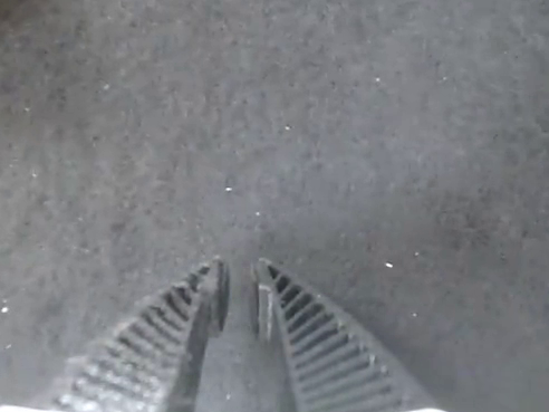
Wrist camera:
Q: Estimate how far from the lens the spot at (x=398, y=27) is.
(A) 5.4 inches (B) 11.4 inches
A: (A)
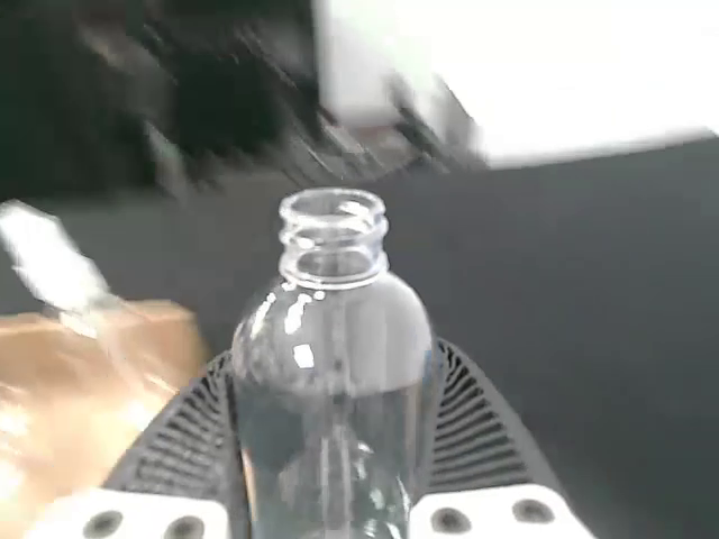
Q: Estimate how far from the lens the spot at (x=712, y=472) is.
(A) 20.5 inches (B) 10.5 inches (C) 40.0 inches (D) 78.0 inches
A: (B)
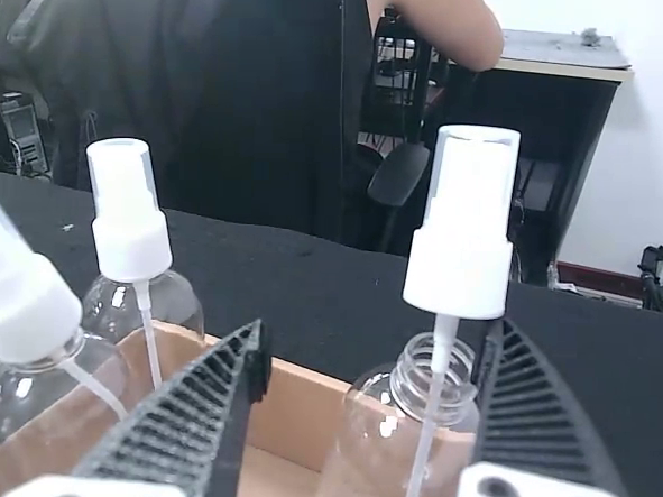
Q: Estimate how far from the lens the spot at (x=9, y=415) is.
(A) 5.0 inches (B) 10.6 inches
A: (A)
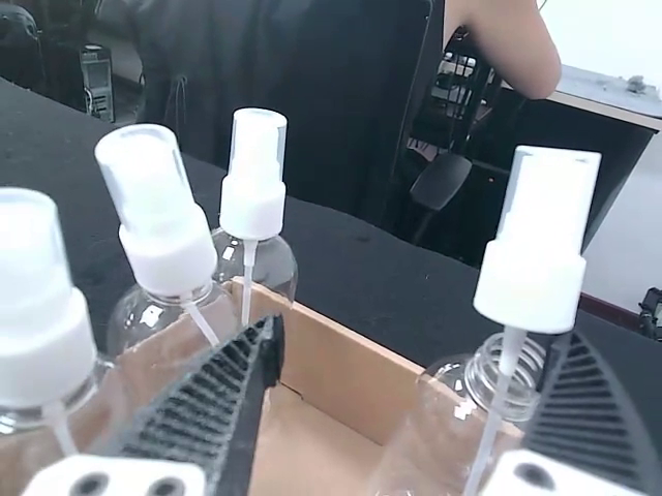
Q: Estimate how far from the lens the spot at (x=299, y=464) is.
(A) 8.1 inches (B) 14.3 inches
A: (A)
